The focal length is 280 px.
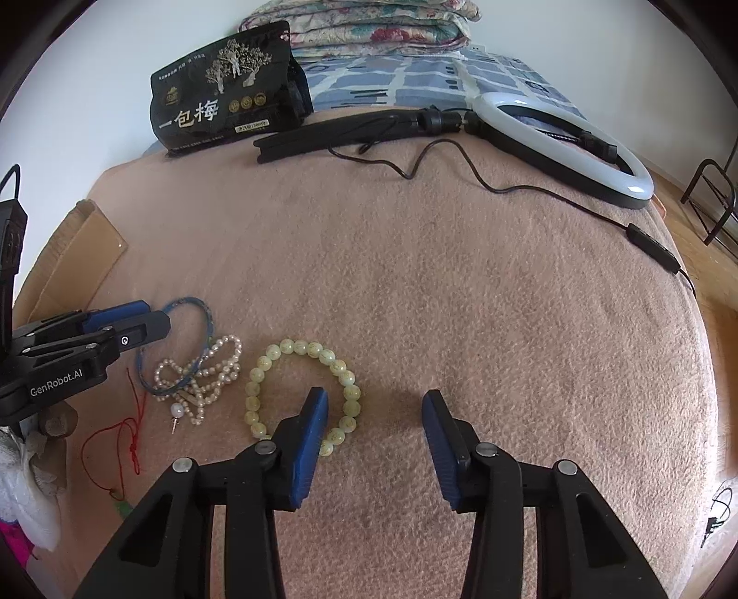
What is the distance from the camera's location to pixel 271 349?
14.0 centimetres

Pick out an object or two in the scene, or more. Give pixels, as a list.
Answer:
- pale green bead bracelet [302,392]

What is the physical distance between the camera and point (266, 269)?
0.565ft

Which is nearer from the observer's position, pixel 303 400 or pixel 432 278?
pixel 303 400

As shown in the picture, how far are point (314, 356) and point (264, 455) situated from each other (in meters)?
0.071

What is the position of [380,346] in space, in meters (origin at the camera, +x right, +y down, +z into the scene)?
(0.004, 0.013, 0.141)

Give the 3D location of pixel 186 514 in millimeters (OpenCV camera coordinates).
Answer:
(-43, 46, 44)

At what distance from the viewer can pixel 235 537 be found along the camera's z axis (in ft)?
0.134

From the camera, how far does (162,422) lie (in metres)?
0.128

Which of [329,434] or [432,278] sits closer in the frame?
[329,434]

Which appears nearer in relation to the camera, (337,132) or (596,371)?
(596,371)

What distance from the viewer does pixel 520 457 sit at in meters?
0.107

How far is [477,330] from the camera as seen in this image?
0.460ft

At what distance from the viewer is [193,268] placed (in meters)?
0.181

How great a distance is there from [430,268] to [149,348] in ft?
0.641

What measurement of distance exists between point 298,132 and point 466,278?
214 mm

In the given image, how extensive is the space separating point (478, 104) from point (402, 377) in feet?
1.038

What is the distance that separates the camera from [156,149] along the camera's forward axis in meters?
0.401
